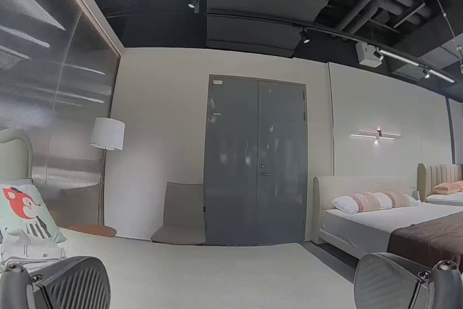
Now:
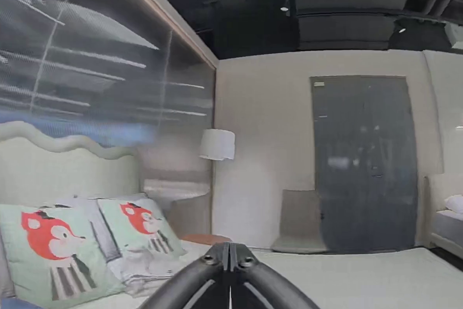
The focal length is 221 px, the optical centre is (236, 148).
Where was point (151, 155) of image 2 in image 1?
[42, 141]
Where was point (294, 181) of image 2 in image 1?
[182, 175]
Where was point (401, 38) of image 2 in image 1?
[307, 48]
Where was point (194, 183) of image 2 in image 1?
[84, 172]
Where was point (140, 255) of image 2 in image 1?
[18, 238]
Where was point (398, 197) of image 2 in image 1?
[286, 195]
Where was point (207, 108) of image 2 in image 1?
[106, 95]
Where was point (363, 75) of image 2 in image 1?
[263, 78]
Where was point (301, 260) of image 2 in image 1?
[176, 251]
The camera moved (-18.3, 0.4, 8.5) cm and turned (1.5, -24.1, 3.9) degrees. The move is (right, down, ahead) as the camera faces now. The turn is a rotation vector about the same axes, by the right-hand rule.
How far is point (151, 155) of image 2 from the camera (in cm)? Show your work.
In image 1: (42, 141)
Lens distortion: too large to triangulate
Estimated depth ~ 183.0 cm
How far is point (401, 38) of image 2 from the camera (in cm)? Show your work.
In image 1: (307, 48)
Lens distortion: too large to triangulate
Estimated depth ~ 247.0 cm
